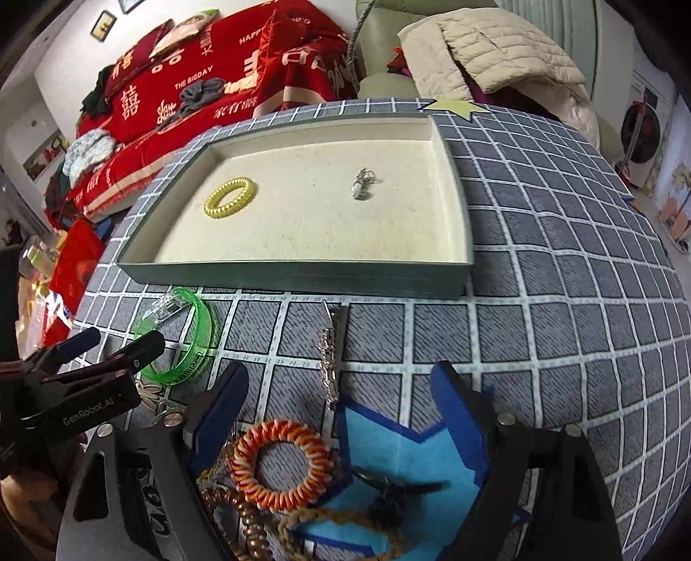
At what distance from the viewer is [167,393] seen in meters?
0.150

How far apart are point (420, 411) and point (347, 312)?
0.072m

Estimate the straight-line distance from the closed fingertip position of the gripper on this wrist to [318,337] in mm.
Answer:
31

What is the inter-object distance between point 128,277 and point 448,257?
0.310 meters

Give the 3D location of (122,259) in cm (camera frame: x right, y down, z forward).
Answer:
(-20.9, -3.4, 19.3)

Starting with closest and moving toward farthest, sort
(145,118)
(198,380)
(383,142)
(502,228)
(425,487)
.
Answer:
(425,487) → (198,380) → (502,228) → (383,142) → (145,118)

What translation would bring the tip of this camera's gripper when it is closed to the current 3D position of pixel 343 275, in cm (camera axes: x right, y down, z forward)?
(0.2, -4.7, 1.7)

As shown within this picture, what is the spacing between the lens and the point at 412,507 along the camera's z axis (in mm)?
97

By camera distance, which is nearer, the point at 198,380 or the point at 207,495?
the point at 207,495

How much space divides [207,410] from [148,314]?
0.169 meters

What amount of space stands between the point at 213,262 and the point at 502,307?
0.184 m

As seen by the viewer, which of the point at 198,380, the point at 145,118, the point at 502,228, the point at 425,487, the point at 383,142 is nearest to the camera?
the point at 425,487

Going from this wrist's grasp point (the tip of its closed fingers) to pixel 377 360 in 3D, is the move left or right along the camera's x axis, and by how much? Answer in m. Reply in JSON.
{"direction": "right", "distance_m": 0.020}

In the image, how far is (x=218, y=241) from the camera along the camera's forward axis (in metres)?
0.213

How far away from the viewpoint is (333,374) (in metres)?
0.137

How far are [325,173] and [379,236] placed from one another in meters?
0.102

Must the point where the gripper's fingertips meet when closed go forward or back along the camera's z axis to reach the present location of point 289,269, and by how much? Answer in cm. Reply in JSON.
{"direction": "forward", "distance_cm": 1.9}

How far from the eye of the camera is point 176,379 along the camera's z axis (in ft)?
0.483

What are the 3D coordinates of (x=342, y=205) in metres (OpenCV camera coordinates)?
(0.003, -0.073, 0.208)

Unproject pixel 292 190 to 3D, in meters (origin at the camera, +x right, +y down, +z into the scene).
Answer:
(-0.043, -0.098, 0.232)

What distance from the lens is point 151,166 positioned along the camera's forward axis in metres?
0.969

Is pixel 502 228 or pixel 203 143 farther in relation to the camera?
pixel 203 143

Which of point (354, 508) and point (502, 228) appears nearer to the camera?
point (354, 508)

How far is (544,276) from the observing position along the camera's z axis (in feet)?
0.476

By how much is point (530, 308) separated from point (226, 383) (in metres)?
0.173

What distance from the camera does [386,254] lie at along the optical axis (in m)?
0.176

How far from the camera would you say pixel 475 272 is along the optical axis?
158mm
